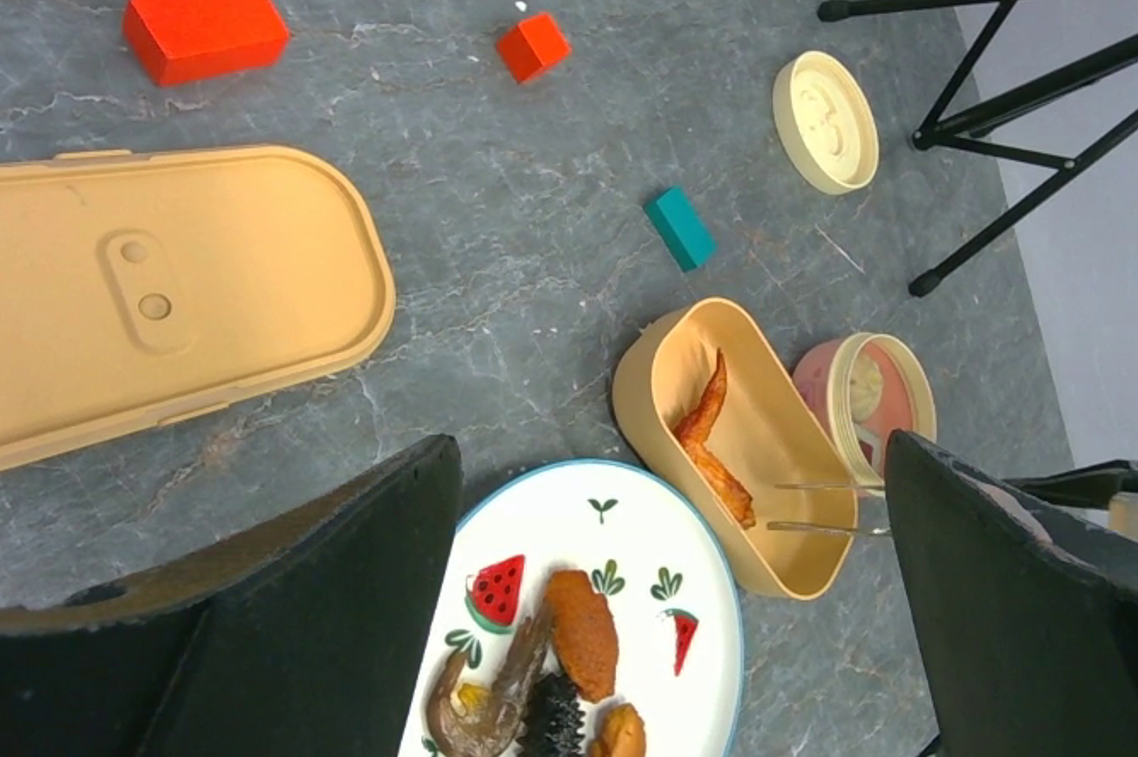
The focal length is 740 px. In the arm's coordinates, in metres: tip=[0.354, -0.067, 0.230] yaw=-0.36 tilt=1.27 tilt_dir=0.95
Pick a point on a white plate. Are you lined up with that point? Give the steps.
White plate: at (538, 519)
Going straight down, the gripper lands at: (344, 516)
Gap right in the picture ≈ 0.089 m
Gap up in the picture ≈ 0.002 m
Picture right, in the arm's axes = (cos(yaw), sin(yaw)) = (cos(-0.36), sin(-0.36)) = (0.936, -0.352)
Picture up, in the arm's axes = (-sin(yaw), cos(yaw)) = (0.352, 0.936)
Move = gap right * picture right + gap up * picture up = 0.089 * (0.936, -0.352) + 0.002 * (0.352, 0.936) = (0.084, -0.029) m
Target = tip + move = (0.354, -0.067) + (0.084, -0.029) = (0.438, -0.096) m
Distance to move = sqrt(0.084^2 + (-0.029)^2) = 0.089 m
Lined up (within 0.02 m)? 0.089 >= 0.02, so no
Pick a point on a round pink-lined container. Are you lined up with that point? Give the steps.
Round pink-lined container: at (860, 379)
Going straight down, the gripper lands at: (344, 516)
Gap right in the picture ≈ 0.331 m
Gap up in the picture ≈ 0.106 m
Picture right, in the arm's axes = (cos(yaw), sin(yaw)) = (cos(-0.36), sin(-0.36)) = (0.936, -0.352)
Picture up, in the arm's axes = (-sin(yaw), cos(yaw)) = (0.352, 0.936)
Move = gap right * picture right + gap up * picture up = 0.331 * (0.936, -0.352) + 0.106 * (0.352, 0.936) = (0.347, -0.017) m
Target = tip + move = (0.354, -0.067) + (0.347, -0.017) = (0.701, -0.084) m
Distance to move = sqrt(0.347^2 + (-0.017)^2) = 0.347 m
Lined up (within 0.02 m)? 0.347 >= 0.02, so no
